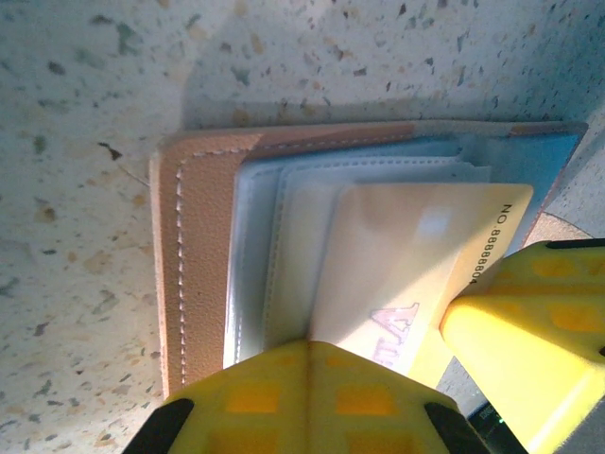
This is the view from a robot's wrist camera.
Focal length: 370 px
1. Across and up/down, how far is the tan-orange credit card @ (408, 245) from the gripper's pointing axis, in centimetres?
2.5 centimetres to the right, 2.7 centimetres up.
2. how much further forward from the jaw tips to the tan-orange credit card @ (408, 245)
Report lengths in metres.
0.013 metres.
